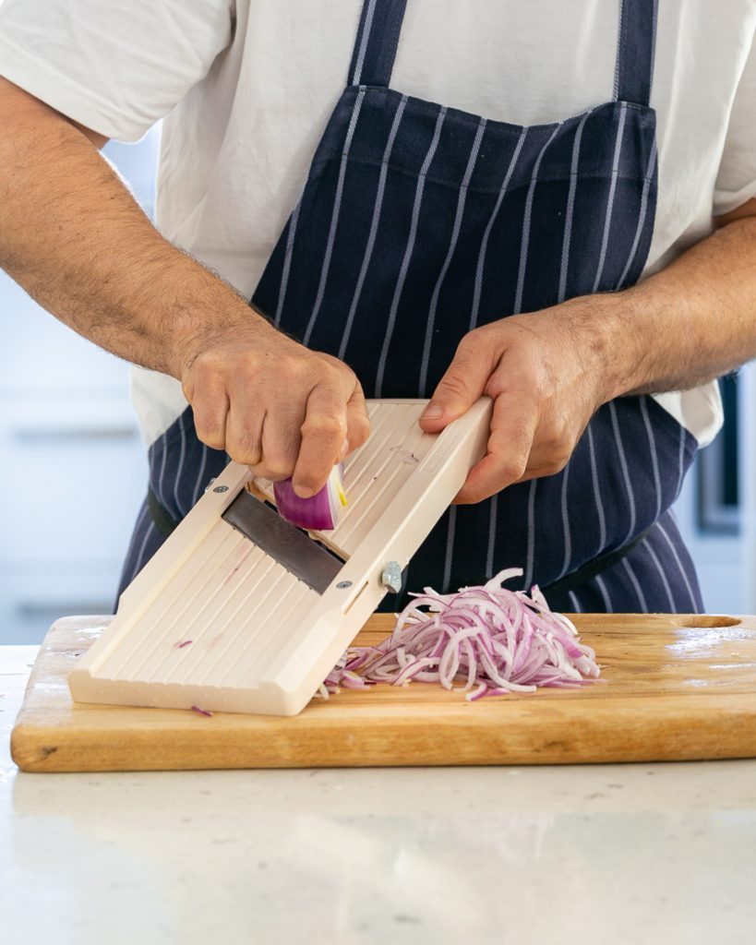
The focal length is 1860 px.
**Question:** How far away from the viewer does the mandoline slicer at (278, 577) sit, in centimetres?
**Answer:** about 100.4 cm

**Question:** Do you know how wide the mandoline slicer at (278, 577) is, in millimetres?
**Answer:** about 115 mm

